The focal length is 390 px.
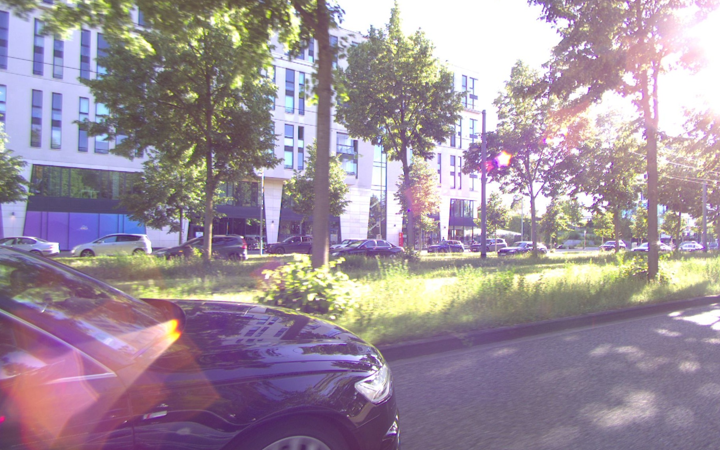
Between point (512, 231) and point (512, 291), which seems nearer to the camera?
point (512, 291)

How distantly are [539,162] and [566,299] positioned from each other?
72.8ft

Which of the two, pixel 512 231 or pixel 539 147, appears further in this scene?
pixel 512 231

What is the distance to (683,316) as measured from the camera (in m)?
7.07

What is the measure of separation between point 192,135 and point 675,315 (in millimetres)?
15450

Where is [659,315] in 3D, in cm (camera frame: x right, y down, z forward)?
(568, 164, 725)

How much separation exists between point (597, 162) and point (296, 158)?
2775cm

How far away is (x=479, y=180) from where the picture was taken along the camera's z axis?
75.2ft

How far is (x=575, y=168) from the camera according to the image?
2513cm

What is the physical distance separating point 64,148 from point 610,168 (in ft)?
145

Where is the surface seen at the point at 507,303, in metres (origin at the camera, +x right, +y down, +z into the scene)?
(2.56, 1.31, 6.68)

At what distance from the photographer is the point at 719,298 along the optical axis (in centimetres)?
918

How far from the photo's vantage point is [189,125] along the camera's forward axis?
16.0 meters

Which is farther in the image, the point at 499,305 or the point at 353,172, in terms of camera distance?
the point at 353,172

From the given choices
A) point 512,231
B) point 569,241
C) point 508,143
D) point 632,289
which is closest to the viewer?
point 632,289

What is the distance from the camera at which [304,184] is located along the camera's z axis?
2951cm

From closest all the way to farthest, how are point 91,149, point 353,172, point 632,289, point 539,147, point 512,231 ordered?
point 632,289 < point 539,147 < point 91,149 < point 353,172 < point 512,231

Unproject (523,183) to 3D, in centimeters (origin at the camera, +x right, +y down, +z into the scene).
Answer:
(1227, -299, 2885)

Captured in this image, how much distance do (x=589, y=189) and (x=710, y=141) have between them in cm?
1848

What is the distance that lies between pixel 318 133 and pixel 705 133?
1852 cm

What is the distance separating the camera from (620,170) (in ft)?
91.7

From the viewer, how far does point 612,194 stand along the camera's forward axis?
29.0 m

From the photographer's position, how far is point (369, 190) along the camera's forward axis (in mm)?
48317
